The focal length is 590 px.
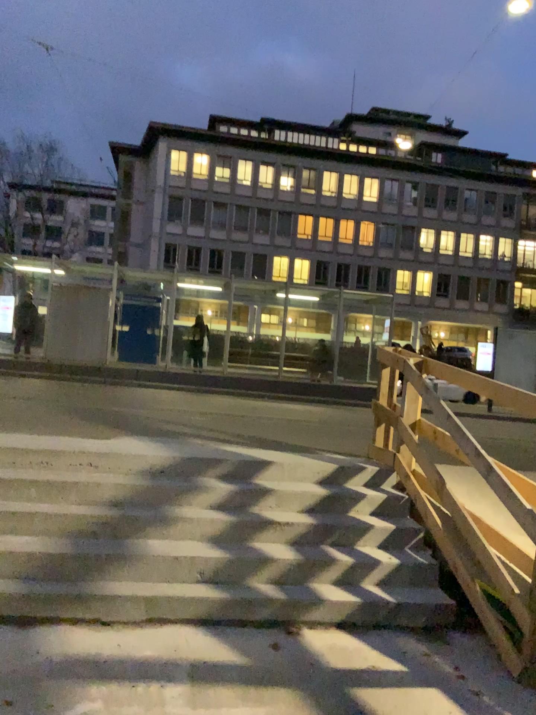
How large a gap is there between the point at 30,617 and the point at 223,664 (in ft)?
3.85

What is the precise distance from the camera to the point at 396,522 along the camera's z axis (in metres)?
4.56

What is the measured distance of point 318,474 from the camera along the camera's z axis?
491 centimetres

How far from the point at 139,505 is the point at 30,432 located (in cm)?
130

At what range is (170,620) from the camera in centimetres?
351

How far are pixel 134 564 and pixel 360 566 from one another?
1.55 meters

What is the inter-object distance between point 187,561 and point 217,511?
51 cm

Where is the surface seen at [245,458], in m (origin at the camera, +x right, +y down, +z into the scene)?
(-0.18, 0.91, 4.95)

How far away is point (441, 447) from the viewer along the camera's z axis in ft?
14.6

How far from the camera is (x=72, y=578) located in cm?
366

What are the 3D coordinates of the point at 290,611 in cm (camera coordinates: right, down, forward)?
(15, 164, 371)

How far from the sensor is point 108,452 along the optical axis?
15.6ft

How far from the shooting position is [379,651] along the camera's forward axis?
3416 mm

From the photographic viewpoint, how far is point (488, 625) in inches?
137

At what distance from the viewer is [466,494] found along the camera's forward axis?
416cm

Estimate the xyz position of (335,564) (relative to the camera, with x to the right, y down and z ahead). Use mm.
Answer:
(475, 1498, 4133)
